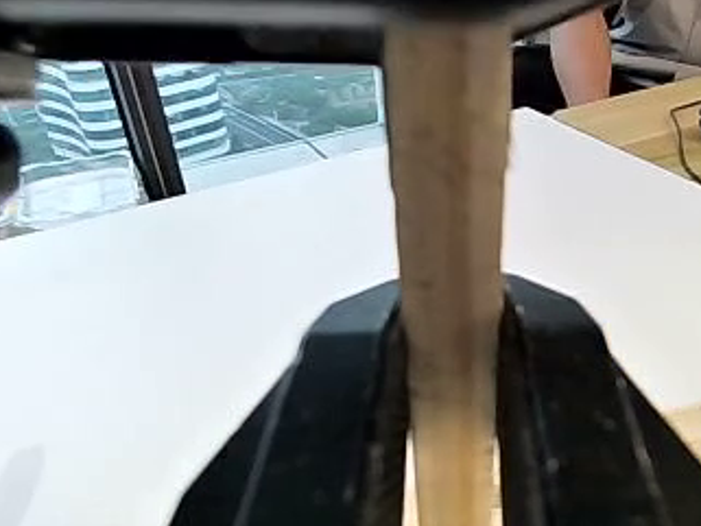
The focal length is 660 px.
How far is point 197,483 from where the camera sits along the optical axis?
0.220ft

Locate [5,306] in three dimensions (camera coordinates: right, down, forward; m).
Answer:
(-0.203, 0.026, 0.436)

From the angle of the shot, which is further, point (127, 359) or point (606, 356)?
point (127, 359)

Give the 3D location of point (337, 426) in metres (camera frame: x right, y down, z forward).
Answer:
(-0.001, 0.017, 0.068)

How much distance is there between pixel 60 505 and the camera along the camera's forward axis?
0.979 ft

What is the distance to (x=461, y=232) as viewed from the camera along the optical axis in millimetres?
75

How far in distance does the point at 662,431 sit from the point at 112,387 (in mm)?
333

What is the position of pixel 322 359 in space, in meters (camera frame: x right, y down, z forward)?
(-0.003, 0.011, 0.078)

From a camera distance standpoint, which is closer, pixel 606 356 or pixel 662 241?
pixel 606 356

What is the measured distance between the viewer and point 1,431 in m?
0.34

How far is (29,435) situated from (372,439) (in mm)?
314

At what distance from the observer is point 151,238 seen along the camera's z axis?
0.49 metres

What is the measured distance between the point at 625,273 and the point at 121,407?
0.28 metres

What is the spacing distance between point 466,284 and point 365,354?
1.4cm

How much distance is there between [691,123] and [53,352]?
0.54 meters

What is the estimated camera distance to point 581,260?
1.314 feet

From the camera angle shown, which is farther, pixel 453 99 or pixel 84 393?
pixel 84 393

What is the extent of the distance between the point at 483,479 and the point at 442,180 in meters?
0.05

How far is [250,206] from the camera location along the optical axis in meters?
0.52

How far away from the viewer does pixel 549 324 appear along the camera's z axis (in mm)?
78

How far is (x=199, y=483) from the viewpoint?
6.7cm
